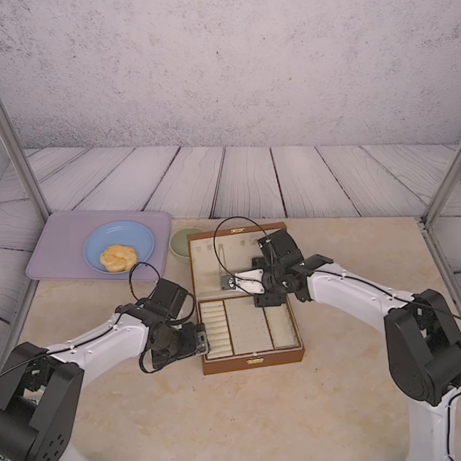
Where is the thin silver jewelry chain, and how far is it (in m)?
(136, 386), 0.903 m
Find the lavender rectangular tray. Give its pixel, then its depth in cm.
(68, 231), 120.8 cm
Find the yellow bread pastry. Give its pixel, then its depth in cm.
(116, 258), 109.6 cm
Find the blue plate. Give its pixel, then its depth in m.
(115, 232), 1.190 m
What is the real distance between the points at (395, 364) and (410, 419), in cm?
12.5
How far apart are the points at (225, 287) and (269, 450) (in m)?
0.340
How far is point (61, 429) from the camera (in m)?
0.466
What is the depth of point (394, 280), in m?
1.093
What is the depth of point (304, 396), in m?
0.879
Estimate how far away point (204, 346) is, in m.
0.821
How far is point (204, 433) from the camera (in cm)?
83.6
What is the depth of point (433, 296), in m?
0.554
